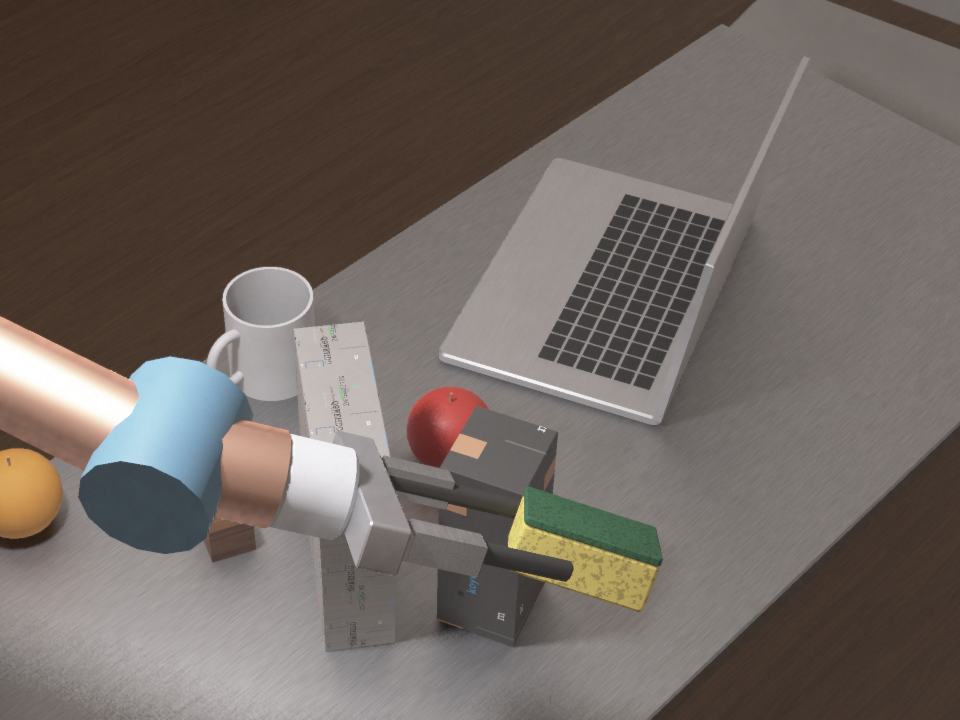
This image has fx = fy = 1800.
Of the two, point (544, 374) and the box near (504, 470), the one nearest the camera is the box near (504, 470).
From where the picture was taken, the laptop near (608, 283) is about six feet away.
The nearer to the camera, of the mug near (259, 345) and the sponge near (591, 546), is the sponge.
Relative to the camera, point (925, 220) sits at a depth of six feet.
